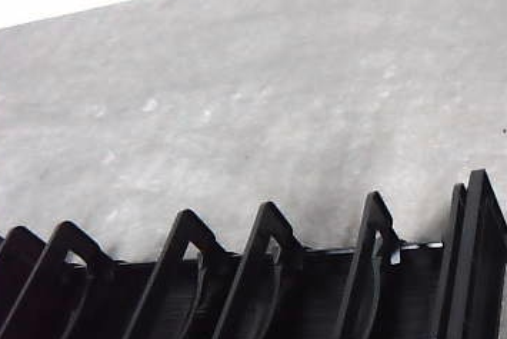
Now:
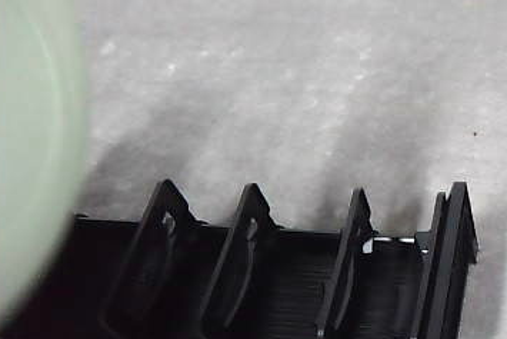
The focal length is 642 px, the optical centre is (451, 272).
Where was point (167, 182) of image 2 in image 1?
[188, 212]
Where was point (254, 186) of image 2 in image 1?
[271, 205]
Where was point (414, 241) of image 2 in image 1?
[443, 244]
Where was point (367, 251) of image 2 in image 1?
[395, 261]
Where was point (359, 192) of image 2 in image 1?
[373, 195]
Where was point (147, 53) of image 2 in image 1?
[186, 104]
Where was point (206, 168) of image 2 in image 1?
[240, 203]
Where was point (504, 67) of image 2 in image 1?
out of view
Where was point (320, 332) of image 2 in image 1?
out of view
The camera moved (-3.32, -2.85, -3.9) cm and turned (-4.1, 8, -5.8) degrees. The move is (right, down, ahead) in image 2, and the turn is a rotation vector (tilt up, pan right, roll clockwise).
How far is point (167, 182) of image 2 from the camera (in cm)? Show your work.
Same point in image 1: (188, 212)
Lens distortion: small
Without the rotation = (188, 212) rotated by (4.1, -8, 5.8) degrees = (83, 126)
Parallax in x = 83 - 167 = -84 px
Pixels from centre = 83 - 451 = -368 px
Depth = (focal length · move right - pixels from centre · move ahead) / parallax = (642 · (-3.32) - (-368) · (-3.9)) / (-84) = (-2131.44 - 1435.2) / (-84) = -3566.64 / (-84) = 42.5 cm
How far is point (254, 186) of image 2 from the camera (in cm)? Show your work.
Same point in image 1: (271, 205)
Lens distortion: small
Without the rotation = (271, 205) rotated by (4.1, -8, 5.8) degrees = (178, 130)
Parallax in x = 178 - 254 = -76 px
Pixels from centre = 178 - 451 = -273 px
Depth = (focal length · move right - pixels from centre · move ahead) / parallax = (642 · (-3.32) - (-273) · (-3.9)) / (-76) = (-2131.44 - 1064.7) / (-76) = -3196.14 / (-76) = 42.1 cm
